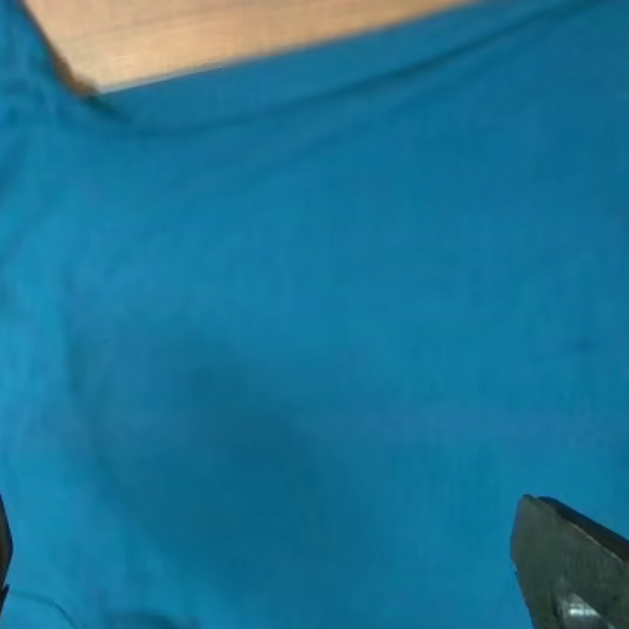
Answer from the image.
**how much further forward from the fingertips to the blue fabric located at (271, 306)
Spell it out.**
thirty-two centimetres

